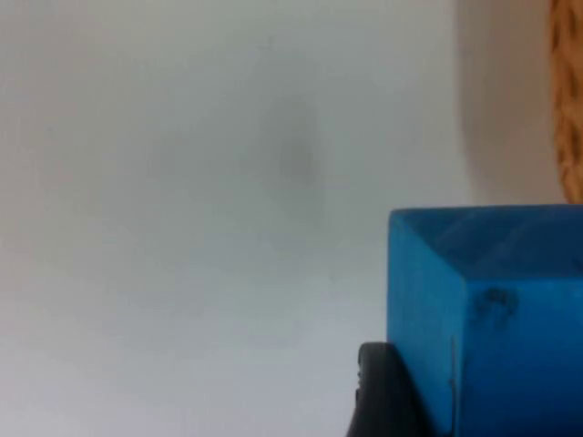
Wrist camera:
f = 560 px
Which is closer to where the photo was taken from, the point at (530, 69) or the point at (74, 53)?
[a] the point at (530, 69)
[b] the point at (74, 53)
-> b
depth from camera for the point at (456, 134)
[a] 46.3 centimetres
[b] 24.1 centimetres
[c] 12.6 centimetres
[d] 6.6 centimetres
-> b
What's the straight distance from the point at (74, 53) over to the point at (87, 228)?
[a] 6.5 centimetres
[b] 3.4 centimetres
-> a
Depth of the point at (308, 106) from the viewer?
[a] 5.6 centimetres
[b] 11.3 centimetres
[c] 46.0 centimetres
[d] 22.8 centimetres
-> d
